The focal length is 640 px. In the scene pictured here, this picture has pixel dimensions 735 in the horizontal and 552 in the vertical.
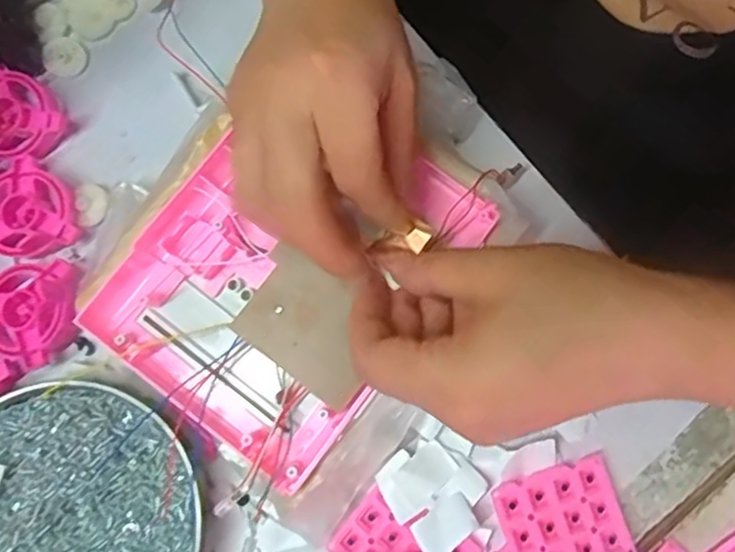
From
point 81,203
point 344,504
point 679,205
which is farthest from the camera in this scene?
point 679,205

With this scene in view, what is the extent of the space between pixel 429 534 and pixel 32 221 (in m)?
0.263

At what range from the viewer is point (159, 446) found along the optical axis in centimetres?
34.6

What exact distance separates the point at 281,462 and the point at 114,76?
0.786 feet

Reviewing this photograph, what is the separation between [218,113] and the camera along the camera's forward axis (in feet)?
1.083

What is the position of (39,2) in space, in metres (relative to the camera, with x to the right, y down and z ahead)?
(-0.187, -0.159, 0.384)

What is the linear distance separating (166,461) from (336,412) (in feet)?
0.319

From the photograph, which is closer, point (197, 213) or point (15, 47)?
point (197, 213)

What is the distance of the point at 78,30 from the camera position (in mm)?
385

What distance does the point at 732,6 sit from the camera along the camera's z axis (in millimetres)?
217

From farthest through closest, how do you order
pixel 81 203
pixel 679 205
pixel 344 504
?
pixel 679 205 → pixel 81 203 → pixel 344 504

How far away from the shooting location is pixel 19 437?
0.342 meters

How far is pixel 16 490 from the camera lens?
0.340 m

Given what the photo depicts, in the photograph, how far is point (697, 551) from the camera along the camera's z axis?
11.91 inches

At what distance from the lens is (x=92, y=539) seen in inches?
13.47

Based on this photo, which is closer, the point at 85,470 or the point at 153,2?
the point at 85,470

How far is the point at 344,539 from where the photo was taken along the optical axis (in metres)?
0.332

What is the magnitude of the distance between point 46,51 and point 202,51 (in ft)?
0.293

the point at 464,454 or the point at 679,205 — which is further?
the point at 679,205

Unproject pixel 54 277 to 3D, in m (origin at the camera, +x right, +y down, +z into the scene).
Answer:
(-0.160, -0.001, 0.354)

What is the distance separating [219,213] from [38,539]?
179 mm

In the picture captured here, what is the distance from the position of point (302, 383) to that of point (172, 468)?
8.5cm

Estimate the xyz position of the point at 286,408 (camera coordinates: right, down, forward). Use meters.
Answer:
(-0.036, 0.061, 0.310)
